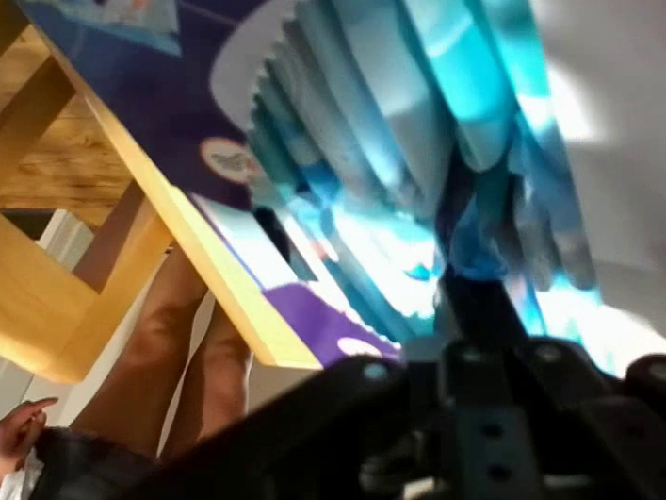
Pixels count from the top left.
Input: Given the surface at (480,397) and the crumpled blue packet located at (479,246), return the one closer to the camera.
Output: surface at (480,397)
Input: What depth would a depth sensor at the camera report for the surface at (47,347)? [cm]
Output: 39.8
Input: In this image, which is closer: the surface at (23,111) or the surface at (509,421)?
Output: surface at (509,421)
Input: How far into the scene is the surface at (122,145), counting from the camera? [cm]
Output: 38.3
Input: What is the distance between the camera and the surface at (422,352)? [cm]
Output: 16.0
Input: Tell me the distance from the viewpoint to the surface at (218,337). [cm]
Output: 127.3
Input: Not the pixel distance, the real one: how far is the surface at (480,397) from the crumpled blue packet located at (479,246)? [cm]
Output: 5.5
